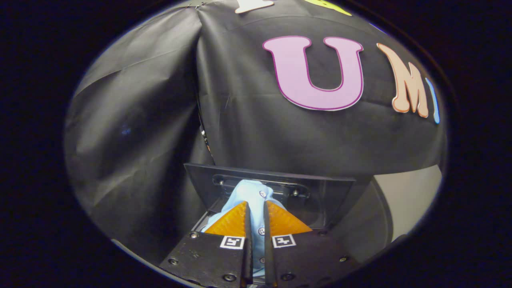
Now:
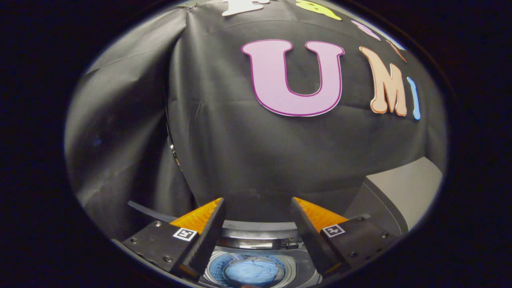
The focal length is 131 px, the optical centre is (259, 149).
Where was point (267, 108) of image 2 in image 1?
[291, 101]
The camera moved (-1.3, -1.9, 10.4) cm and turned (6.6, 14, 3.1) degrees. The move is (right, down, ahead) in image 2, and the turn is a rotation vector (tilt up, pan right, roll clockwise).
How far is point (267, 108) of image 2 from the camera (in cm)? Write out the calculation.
Same point in image 1: (291, 101)
Lens distortion: too large to triangulate
Depth by eye ~ 28.7 cm
